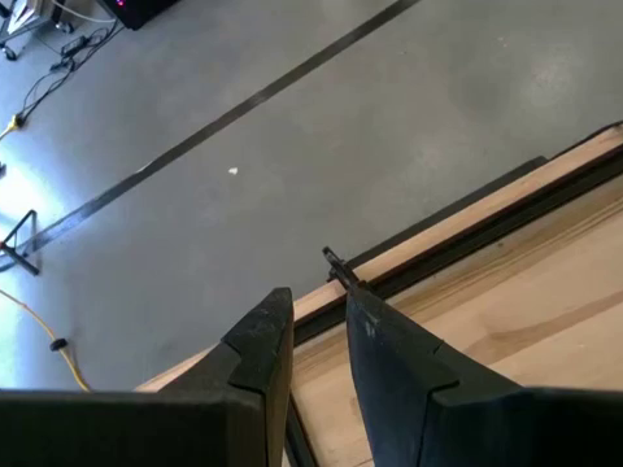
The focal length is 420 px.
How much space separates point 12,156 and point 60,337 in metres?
1.402

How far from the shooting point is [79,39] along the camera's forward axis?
272.2 cm

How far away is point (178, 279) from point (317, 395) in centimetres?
132.8

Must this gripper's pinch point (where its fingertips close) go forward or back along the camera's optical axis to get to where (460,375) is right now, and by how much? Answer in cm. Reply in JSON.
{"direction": "back", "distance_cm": 4.5}

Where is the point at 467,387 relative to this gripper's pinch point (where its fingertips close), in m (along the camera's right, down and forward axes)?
(0.019, 0.002, -0.049)

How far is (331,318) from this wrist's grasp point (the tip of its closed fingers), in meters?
0.331

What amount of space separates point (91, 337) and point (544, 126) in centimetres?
184.0

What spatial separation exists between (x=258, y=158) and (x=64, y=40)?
6.950 feet

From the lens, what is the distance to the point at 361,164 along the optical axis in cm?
155.6

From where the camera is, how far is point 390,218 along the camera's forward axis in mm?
1430

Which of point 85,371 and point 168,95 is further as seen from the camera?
point 168,95

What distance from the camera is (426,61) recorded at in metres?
1.638

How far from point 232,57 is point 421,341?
7.320 feet

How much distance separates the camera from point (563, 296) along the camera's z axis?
1.249 ft

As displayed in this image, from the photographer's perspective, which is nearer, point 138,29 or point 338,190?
point 338,190

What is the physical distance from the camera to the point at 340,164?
1.585m

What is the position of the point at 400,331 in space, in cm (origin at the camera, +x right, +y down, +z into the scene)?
(1.7, 1.8, 8.0)

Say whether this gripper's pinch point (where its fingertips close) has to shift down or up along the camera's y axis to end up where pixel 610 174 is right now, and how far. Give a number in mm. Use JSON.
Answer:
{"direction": "up", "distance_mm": 74}

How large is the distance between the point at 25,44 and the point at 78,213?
75.29 inches

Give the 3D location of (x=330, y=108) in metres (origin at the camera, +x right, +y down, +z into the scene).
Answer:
(0.073, -0.507, 1.713)

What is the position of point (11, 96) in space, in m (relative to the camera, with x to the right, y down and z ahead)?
(-2.089, -0.954, 2.773)

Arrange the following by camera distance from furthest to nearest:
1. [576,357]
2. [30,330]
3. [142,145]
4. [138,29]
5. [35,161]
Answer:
[138,29] > [35,161] > [142,145] > [30,330] > [576,357]

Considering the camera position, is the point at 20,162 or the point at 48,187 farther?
the point at 20,162

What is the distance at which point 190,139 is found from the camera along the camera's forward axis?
76.44 inches

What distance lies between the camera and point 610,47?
140.9 cm

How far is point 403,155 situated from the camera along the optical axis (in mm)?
1510

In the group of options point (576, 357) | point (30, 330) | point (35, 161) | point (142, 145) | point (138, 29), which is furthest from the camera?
point (138, 29)
